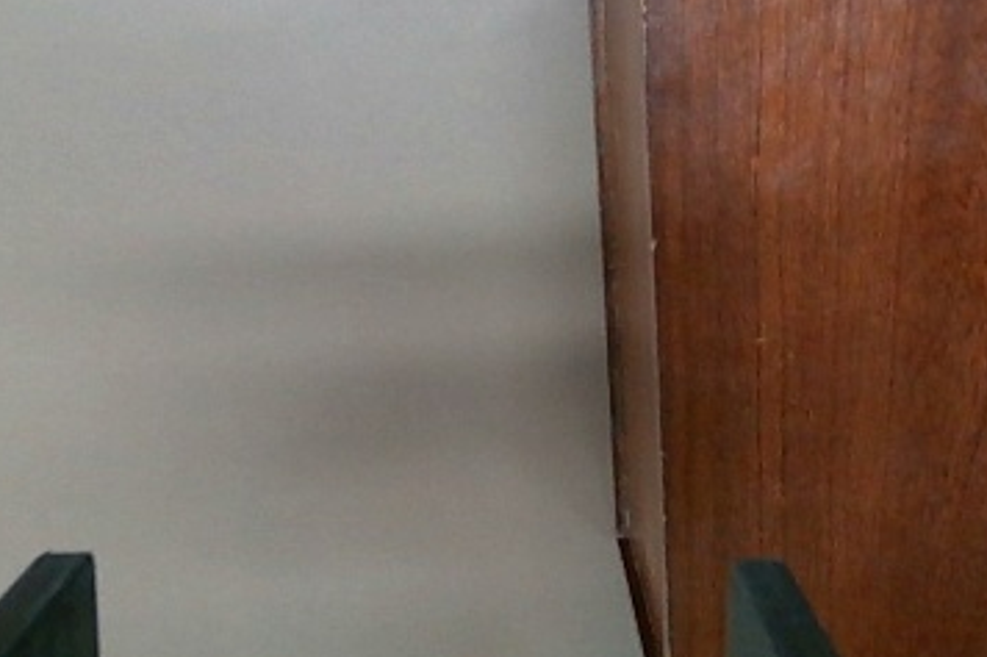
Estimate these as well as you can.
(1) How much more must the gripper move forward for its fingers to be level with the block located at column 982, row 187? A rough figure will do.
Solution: 8 in
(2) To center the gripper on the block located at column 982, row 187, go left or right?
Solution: Right
